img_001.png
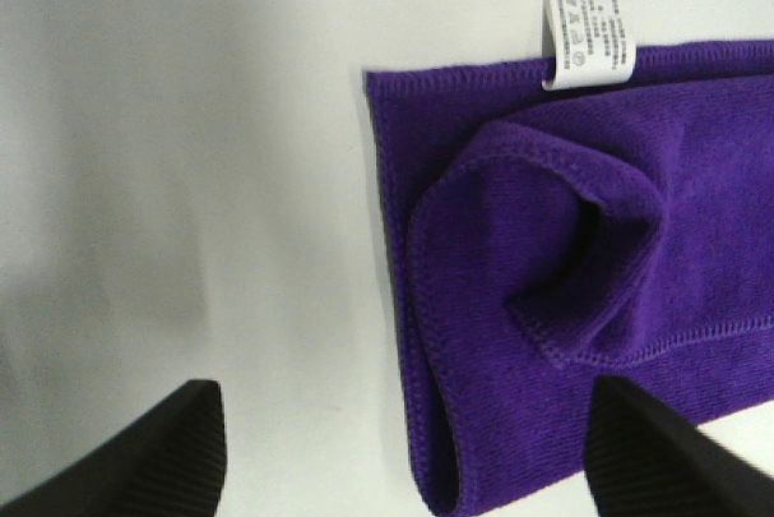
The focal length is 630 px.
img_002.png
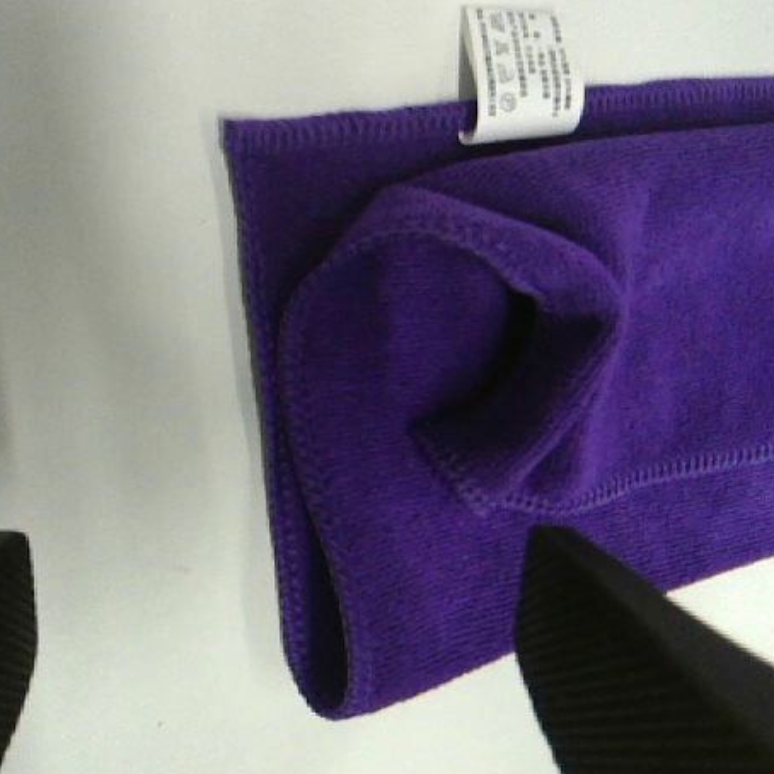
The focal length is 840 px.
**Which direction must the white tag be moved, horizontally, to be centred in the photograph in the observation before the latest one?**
Left.

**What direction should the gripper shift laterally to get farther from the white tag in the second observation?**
Left.

